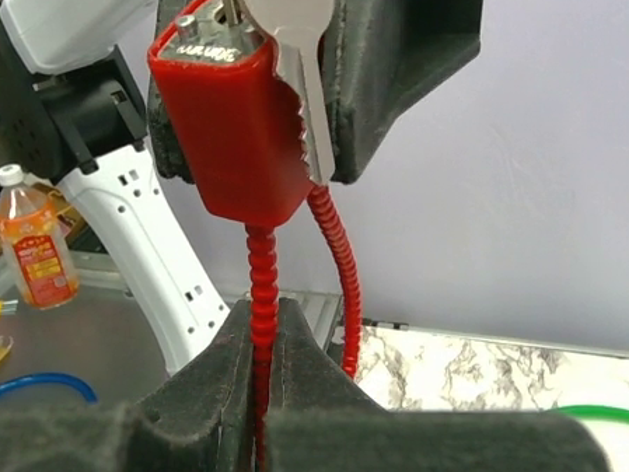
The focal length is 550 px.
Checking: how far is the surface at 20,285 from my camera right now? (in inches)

Looks like 29.4 in.

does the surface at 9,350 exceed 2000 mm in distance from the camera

no

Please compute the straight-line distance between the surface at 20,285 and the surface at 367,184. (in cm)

About 49.9 cm, straight-line.

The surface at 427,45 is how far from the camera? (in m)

Roughly 0.130 m.

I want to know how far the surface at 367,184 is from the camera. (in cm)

I'd estimate 66.4 cm.

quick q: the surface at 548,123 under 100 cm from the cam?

yes

